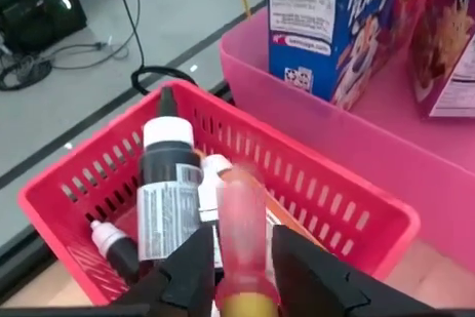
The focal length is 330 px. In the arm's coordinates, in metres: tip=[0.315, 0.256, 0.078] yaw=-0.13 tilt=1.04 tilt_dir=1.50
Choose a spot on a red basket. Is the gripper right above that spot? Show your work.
Red basket: pixel (361, 212)
Spot straight below the gripper: (240, 236)
Gap right in the picture ≈ 0.053 m
Gap up in the picture ≈ 0.026 m
Picture right, in the arm's axes = (cos(yaw), sin(yaw)) = (cos(-0.13), sin(-0.13)) = (0.992, -0.130)
Picture up, in the arm's axes = (-sin(yaw), cos(yaw)) = (0.130, 0.992)
Move = gap right × picture right + gap up × picture up = 0.053 × (0.992, -0.130) + 0.026 × (0.130, 0.992) = (0.056, 0.019) m
Goal = tip + move = (0.315, 0.256) + (0.056, 0.019) = (0.371, 0.275) m
Length of the move = √(0.056² + 0.019²) = 0.059 m
Lined up (within 0.02 m)? 0.059 ≥ 0.02, so no
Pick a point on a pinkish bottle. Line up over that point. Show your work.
Pinkish bottle: pixel (239, 246)
Spot straight below the gripper: (240, 236)
Gap right in the picture ≈ -0.001 m
Gap up in the picture ≈ -0.009 m
Picture right, in the arm's axes = (cos(yaw), sin(yaw)) = (cos(-0.13), sin(-0.13)) = (0.992, -0.130)
Picture up, in the arm's axes = (-sin(yaw), cos(yaw)) = (0.130, 0.992)
Move = gap right × picture right + gap up × picture up = -0.001 × (0.992, -0.130) + (-0.009) × (0.130, 0.992) = (-0.002, -0.009) m
Goal = tip + move = (0.315, 0.256) + (-0.002, -0.009) = (0.313, 0.247) m
Length of the move = √((-0.002)² + (-0.009)²) = 0.009 m
Lined up to begin with (within 0.02 m)? 0.009 < 0.02, so yes
